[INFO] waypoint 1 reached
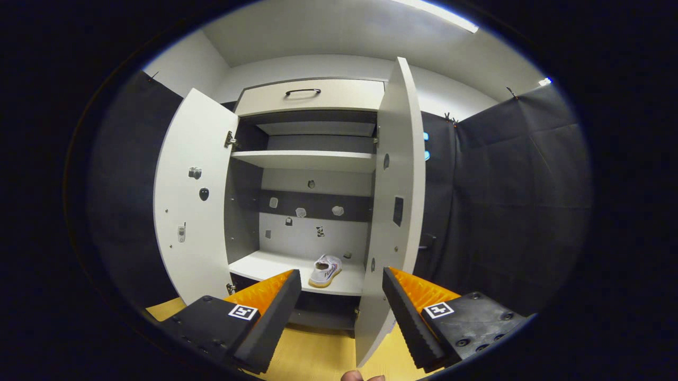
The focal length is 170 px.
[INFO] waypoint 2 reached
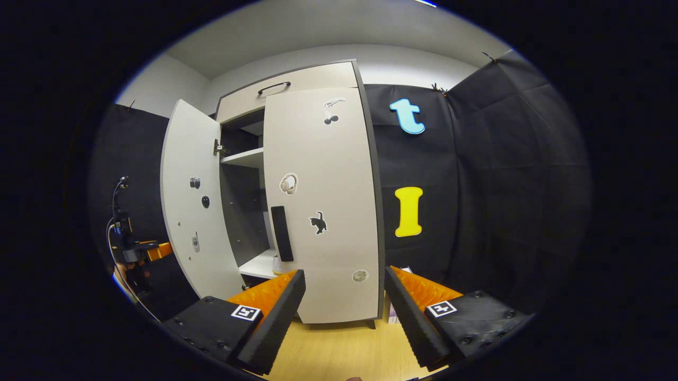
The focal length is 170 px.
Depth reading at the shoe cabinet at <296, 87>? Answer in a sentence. From the lens, the shoe cabinet at <296, 87> is about 40.8 cm away.
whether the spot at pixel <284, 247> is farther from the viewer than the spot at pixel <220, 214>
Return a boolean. False
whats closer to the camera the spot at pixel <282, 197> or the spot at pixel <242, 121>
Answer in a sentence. Of the spot at pixel <282, 197> and the spot at pixel <242, 121>, the camera is closer to the spot at pixel <282, 197>.
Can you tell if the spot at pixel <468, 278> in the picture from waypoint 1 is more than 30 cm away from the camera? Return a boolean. True
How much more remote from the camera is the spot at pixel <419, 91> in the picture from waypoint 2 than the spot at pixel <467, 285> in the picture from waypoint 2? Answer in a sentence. Depth-wise, the spot at pixel <419, 91> in the picture from waypoint 2 exceeds the spot at pixel <467, 285> in the picture from waypoint 2 by 20.9 cm.
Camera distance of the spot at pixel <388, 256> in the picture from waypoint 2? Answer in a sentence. The spot at pixel <388, 256> in the picture from waypoint 2 has a depth from the camera of 92.7 cm.
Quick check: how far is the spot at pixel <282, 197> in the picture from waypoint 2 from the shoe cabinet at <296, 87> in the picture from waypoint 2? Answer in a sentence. The vector from the spot at pixel <282, 197> in the picture from waypoint 2 to the shoe cabinet at <296, 87> in the picture from waypoint 2 has a length of 37.7 cm.
